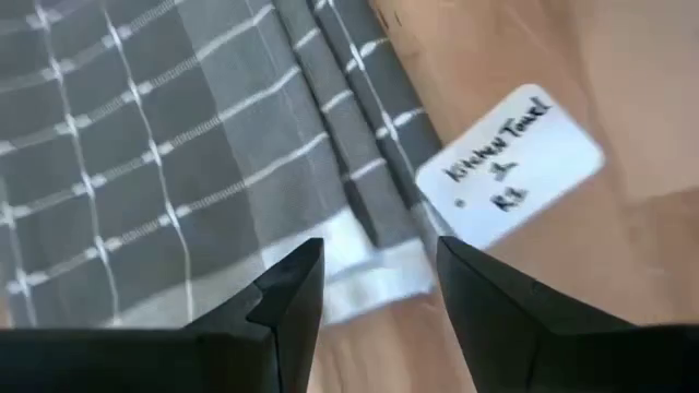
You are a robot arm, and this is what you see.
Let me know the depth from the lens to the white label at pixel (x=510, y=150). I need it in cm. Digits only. 13
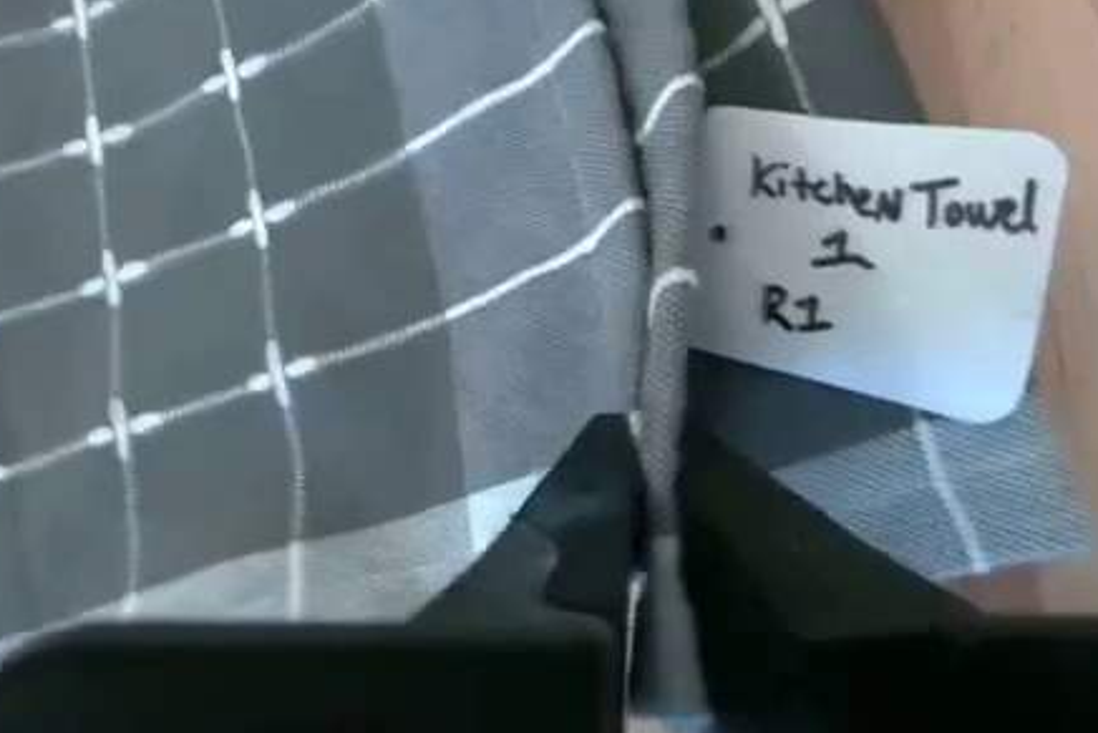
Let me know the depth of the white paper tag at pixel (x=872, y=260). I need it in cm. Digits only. 11
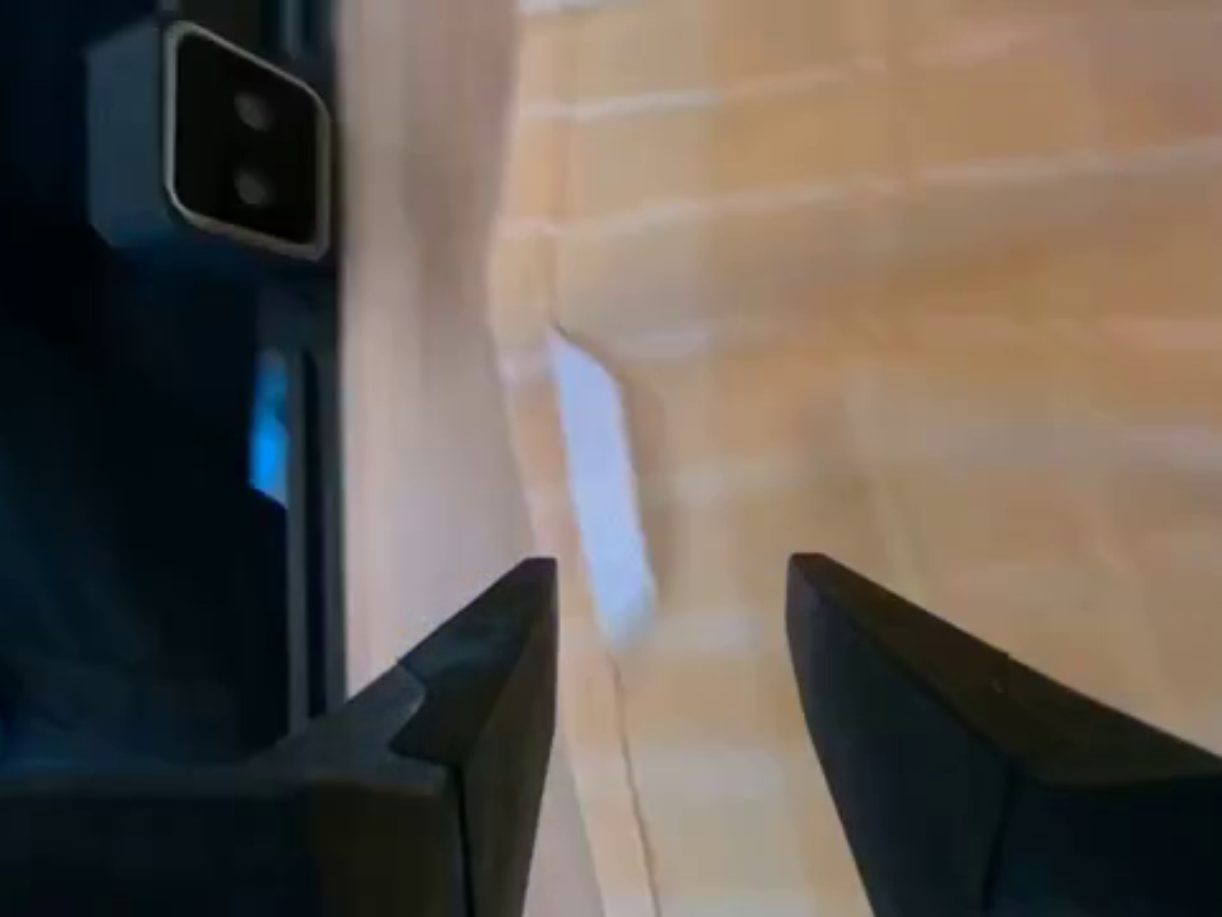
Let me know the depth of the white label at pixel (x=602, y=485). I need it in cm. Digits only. 18
